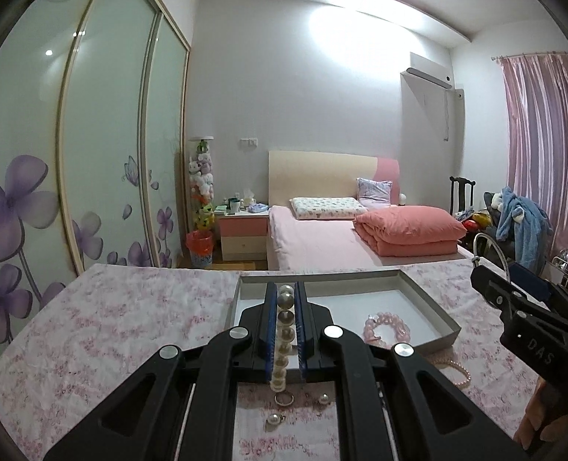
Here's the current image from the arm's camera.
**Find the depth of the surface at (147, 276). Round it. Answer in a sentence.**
In this image, the depth of the surface at (147, 276) is roughly 0.4 meters.

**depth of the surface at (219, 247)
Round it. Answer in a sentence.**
Relative to the camera, the surface at (219, 247) sits at a depth of 2.2 meters.

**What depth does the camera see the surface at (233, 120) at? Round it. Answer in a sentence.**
The photo places the surface at (233, 120) at a depth of 2.0 meters.

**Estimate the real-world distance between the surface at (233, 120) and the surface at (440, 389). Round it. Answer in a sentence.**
The actual distance between the surface at (233, 120) and the surface at (440, 389) is close to 2.3 meters.

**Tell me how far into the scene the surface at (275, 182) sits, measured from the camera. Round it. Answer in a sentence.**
The surface at (275, 182) appears at a camera distance of 2.2 meters.

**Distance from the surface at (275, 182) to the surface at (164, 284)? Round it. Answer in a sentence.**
Going straight from the surface at (164, 284) to the surface at (275, 182) covers 1.9 meters.

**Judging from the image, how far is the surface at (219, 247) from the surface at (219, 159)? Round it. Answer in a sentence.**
The distance of the surface at (219, 247) from the surface at (219, 159) is about 0.9 meters.

